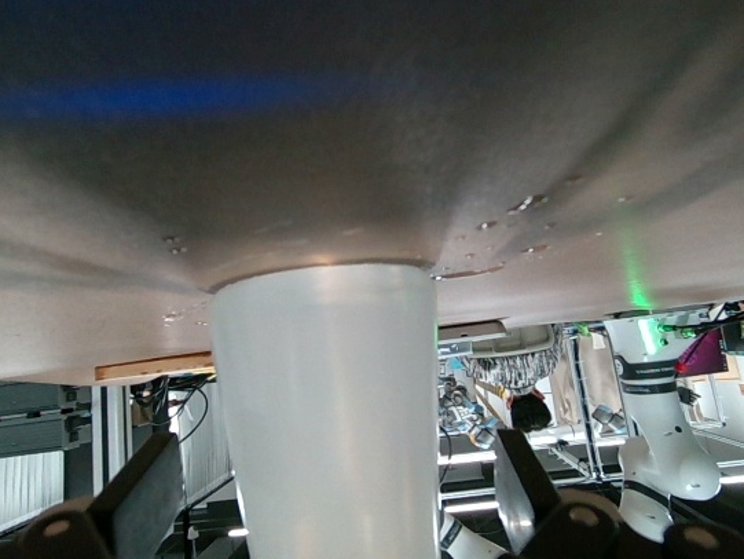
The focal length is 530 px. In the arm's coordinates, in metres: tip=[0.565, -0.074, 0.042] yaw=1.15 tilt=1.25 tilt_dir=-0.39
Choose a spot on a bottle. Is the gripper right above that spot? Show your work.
Bottle: at (323, 391)
Spot straight below the gripper: (327, 303)
Gap right in the picture ≈ -0.001 m
Gap up in the picture ≈ 0.030 m (measured parallel to the ground, though from here the point appears below the landing spot)
Picture right, in the arm's axes = (cos(yaw), sin(yaw)) = (cos(1.15), sin(1.15)) = (0.408, 0.913)
Picture up, in the arm's axes = (-sin(yaw), cos(yaw)) = (-0.913, 0.408)
Move = gap right × picture right + gap up × picture up = -0.001 × (0.408, 0.913) + 0.030 × (-0.913, 0.408) = (-0.028, 0.011) m
New position = tip + move = (0.565, -0.074) + (-0.028, 0.011) = (0.537, -0.063) m
Distance to move = √((-0.028)² + 0.011²) = 0.030 m
Lined up (within 0.02 m)? 0.030 ≥ 0.02, so no
